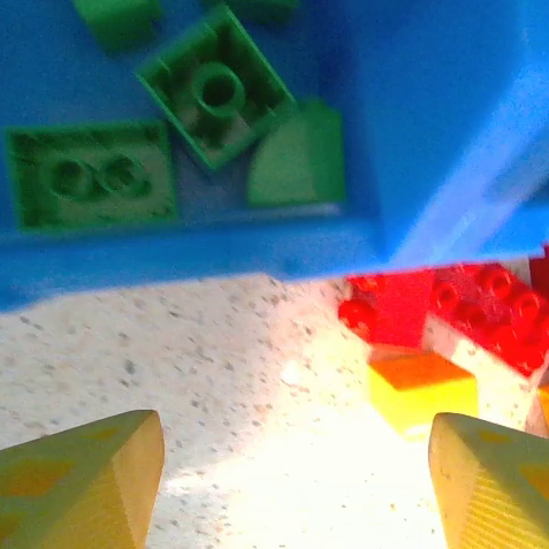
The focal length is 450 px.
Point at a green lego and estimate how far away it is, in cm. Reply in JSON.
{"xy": [223, 97], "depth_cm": 13.5}
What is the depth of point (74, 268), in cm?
11.3
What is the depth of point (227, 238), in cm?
11.9
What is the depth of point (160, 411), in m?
0.177
